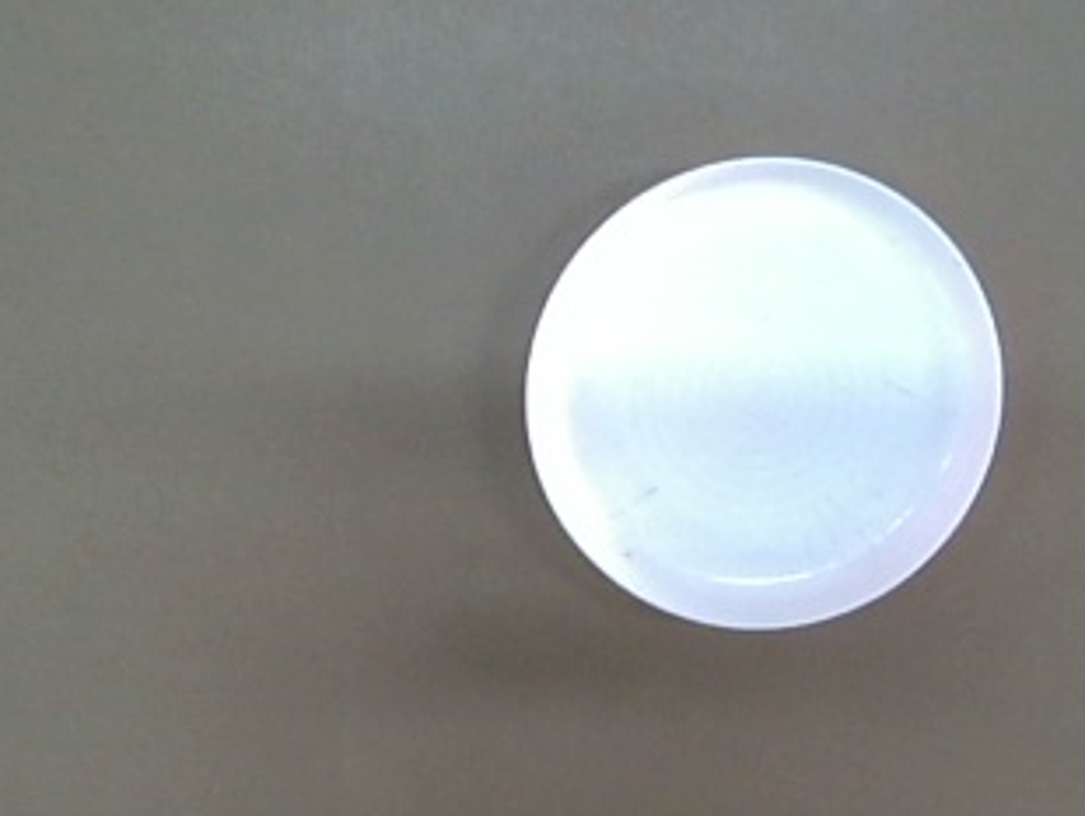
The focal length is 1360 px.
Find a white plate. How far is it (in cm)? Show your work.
Pixel: (761, 383)
Edge pixels: (596, 562), (933, 225)
Span in pixels = sqrt((933 - 596)^2 + (562 - 225)^2) = 477 px
Real span ≈ 18.6 cm
Distance = focal length * real span / span in pixels = 1360 * 18.6 / 477 = 53.0 cm
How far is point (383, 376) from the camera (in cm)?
54.3
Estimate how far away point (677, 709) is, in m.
0.58
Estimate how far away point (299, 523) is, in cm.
55.9
